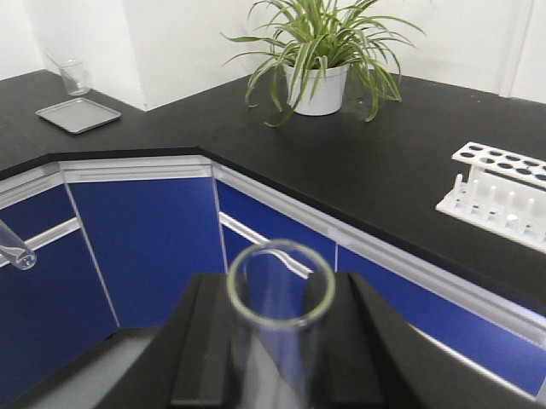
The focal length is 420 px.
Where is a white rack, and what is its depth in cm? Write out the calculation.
Position in the image: (501, 198)
Opposite edges: (490, 231), (514, 153)
Size in pixels = √((514 - 490)² + (231 - 153)²) = 82 px
Actual size ≈ 13.5 cm
Distance from the camera = focal length × actual size / size in pixels = 420 × 13.5 / 82 = 69.1 cm
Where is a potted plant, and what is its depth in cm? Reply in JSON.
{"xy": [319, 40], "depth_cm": 96.3}
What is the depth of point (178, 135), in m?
1.056
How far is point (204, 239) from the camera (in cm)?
119.3
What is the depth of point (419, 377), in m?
0.071
